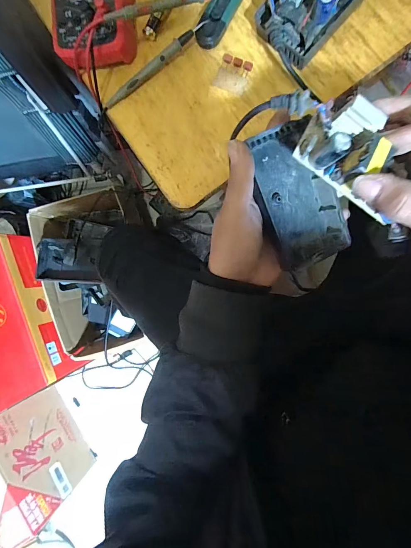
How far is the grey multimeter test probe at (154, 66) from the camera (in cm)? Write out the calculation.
Endpoints: (103, 110), (205, 23)
True size ≈ 15.5 cm
Apparent size = √((205 − 103)² + (110 − 23)²) = 134 px
Focal length ≈ 310 px
Depth = focal length × true size ÷ apparent size = 310 × 15.5 ÷ 134 = 35.9 cm
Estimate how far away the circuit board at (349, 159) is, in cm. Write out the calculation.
Endpoints: (294, 151), (390, 223)
True size ≈ 8.6 cm
Apparent size = √((390 − 294)² + (223 − 151)²) = 120 px
Depth = focal length × true size ÷ apparent size = 310 × 8.6 ÷ 120 = 22.2 cm
